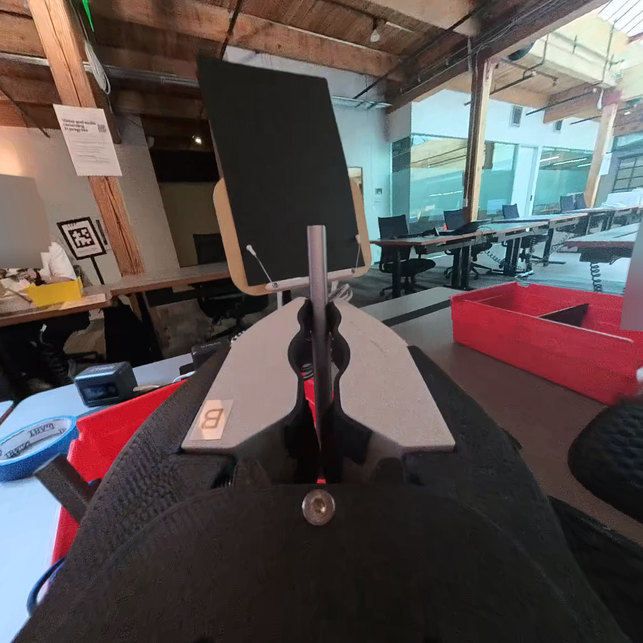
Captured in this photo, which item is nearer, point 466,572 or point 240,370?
point 466,572

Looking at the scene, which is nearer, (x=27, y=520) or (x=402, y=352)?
(x=402, y=352)

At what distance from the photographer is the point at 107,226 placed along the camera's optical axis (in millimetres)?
2178

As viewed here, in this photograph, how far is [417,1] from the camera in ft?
10.004

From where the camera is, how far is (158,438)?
65 mm

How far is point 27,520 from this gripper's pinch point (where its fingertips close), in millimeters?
402

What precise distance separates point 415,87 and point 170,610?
20.942 ft

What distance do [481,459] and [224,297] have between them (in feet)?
6.720

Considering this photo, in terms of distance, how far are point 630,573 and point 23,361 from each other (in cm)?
216.8

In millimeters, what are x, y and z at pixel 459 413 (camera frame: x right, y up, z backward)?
(36, -24, -71)

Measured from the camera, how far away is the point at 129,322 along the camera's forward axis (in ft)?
6.069

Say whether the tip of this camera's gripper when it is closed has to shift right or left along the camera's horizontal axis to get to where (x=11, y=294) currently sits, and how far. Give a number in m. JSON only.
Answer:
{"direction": "left", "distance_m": 1.595}

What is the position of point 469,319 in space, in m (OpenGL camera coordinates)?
(0.295, 0.004, -0.539)

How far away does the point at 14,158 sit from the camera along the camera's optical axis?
4589mm

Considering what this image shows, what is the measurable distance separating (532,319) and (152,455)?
1.710 feet

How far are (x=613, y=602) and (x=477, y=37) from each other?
581.4 cm

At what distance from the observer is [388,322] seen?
740 millimetres

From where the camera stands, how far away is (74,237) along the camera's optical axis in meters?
2.283

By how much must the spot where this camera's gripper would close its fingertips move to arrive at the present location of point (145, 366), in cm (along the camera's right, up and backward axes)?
(-39.7, -11.1, -46.4)

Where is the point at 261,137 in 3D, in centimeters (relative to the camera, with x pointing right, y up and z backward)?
(-12.3, 37.6, -55.2)

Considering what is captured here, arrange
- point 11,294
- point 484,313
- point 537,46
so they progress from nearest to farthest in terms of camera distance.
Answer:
point 484,313, point 11,294, point 537,46

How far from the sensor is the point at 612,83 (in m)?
4.689

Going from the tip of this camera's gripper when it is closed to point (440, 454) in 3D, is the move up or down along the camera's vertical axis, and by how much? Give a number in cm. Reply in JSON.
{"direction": "down", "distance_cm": 4.0}

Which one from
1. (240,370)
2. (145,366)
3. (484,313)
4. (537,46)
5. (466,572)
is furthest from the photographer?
(537,46)

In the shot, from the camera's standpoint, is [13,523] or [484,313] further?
[484,313]

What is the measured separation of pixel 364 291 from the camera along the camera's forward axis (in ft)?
13.070

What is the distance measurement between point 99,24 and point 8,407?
5061 mm
